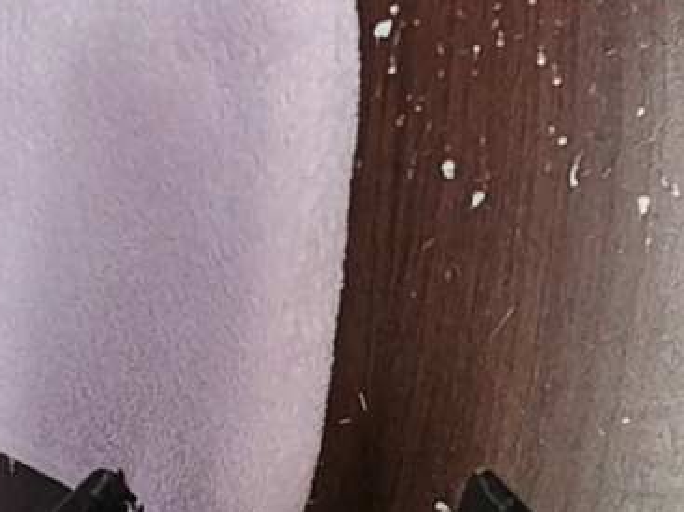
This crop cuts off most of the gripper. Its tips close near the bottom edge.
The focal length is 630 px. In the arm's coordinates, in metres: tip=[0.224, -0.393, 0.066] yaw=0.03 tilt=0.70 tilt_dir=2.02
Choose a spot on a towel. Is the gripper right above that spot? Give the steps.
Towel: at (51, 211)
Spot straight below the gripper: (361, 443)
Offset right in the image ≈ -0.088 m
Offset up in the image ≈ 0.060 m
Image right, in the arm's axes = (cos(yaw), sin(yaw)) = (cos(0.03), sin(0.03)) = (1.000, 0.030)
Image up, in the arm's axes = (-sin(yaw), cos(yaw)) = (-0.030, 1.000)
Move = offset right · image right + offset up · image up = -0.088 · (1.000, 0.030) + 0.060 · (-0.030, 1.000) = (-0.090, 0.057) m
New position = tip + move = (0.224, -0.393) + (-0.090, 0.057) = (0.134, -0.336) m
Distance to move = √((-0.090)² + 0.057²) = 0.107 m
Lined up (within 0.02 m)? 0.107 ≥ 0.02, so no
